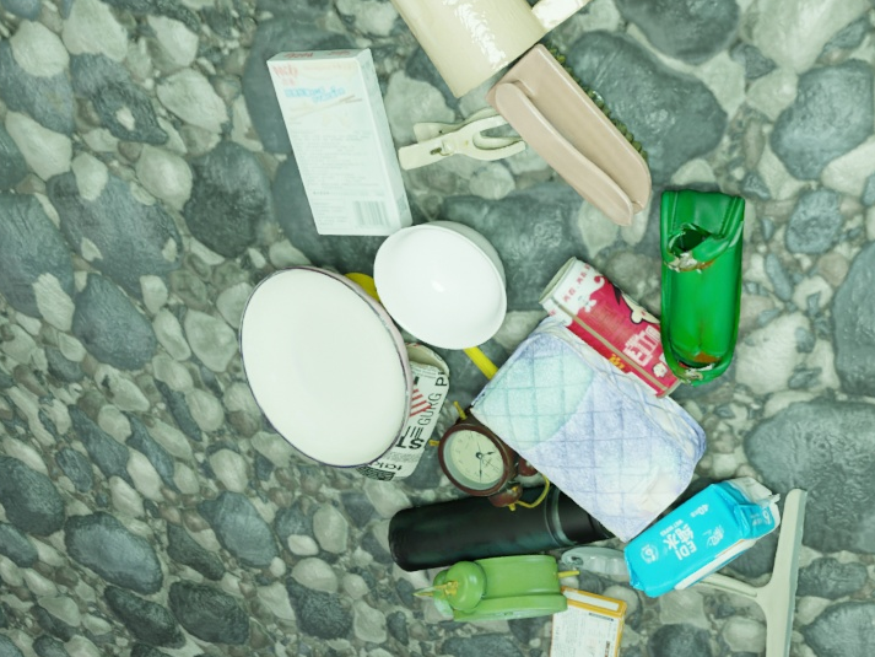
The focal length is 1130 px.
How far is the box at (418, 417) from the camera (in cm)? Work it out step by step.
Edge pixels: (433, 350), (382, 480)
True size parallel to the image plane ≈ 13.6 cm
Size in pixels = √((433 − 382)² + (480 − 350)²) = 140 px
Depth = focal length × true size / size in pixels = 1130 × 13.6 / 140 = 109.8 cm
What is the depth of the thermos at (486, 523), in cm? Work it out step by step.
Edge pixels: (390, 551), (598, 522)
True size parallel to the image plane ≈ 21.3 cm
Size in pixels = √((598 − 390)² + (551 − 522)²) = 210 px
Depth = focal length × true size / size in pixels = 1130 × 21.3 / 210 = 114.6 cm
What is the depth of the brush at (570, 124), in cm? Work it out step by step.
Edge pixels: (510, 68), (643, 209)
True size parallel to the image plane ≈ 14.7 cm
Size in pixels = √((643 − 510)² + (209 − 68)²) = 194 px
Depth = focal length × true size / size in pixels = 1130 × 14.7 / 194 = 85.6 cm
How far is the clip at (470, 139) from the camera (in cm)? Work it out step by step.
Edge pixels: (399, 161), (520, 137)
True size parallel to the image plane ≈ 9.9 cm
Size in pixels = √((520 − 399)² + (161 − 137)²) = 123 px
Depth = focal length × true size / size in pixels = 1130 × 9.9 / 123 = 91.0 cm
